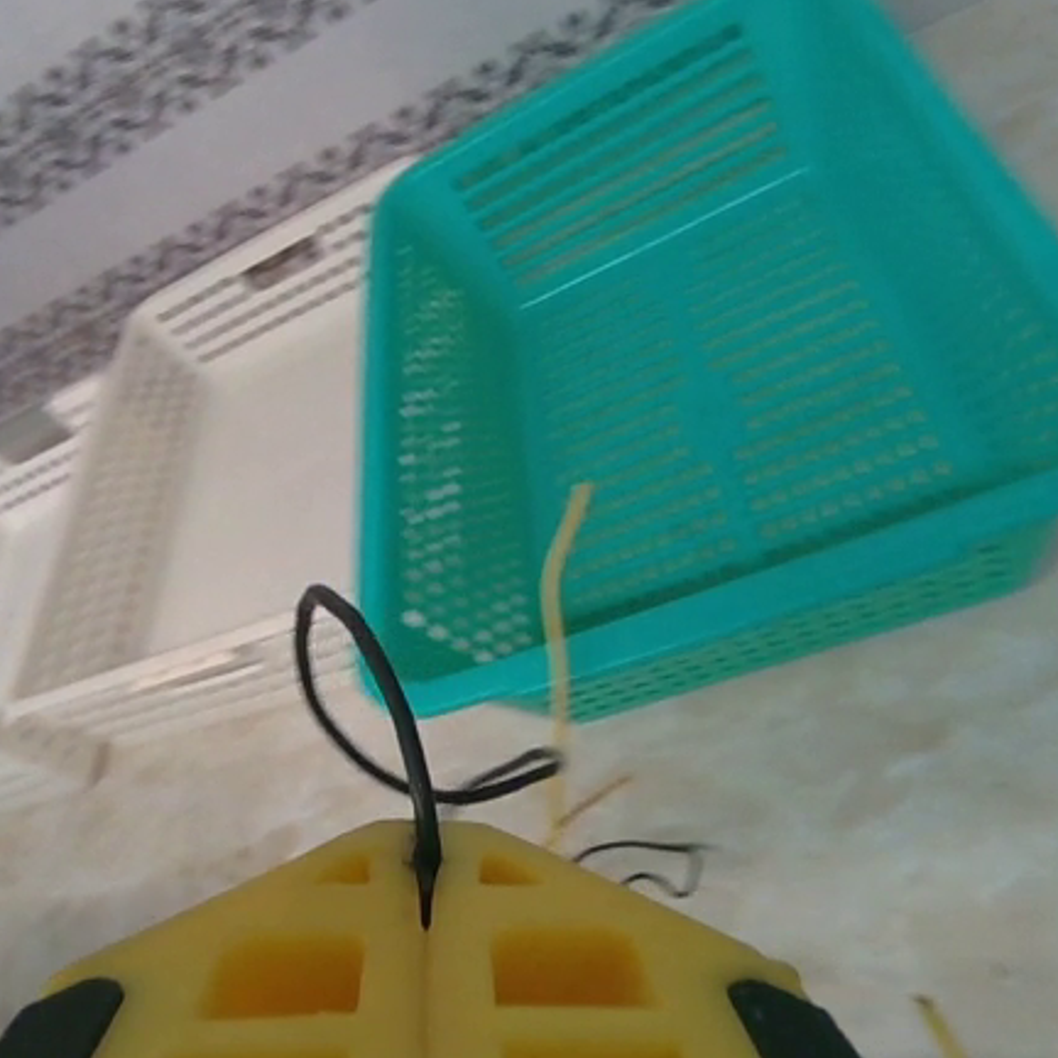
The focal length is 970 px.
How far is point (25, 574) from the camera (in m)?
0.753
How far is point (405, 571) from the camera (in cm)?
38.7
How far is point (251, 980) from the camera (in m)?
0.071
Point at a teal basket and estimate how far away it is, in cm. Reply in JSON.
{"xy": [731, 285], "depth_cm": 50.2}
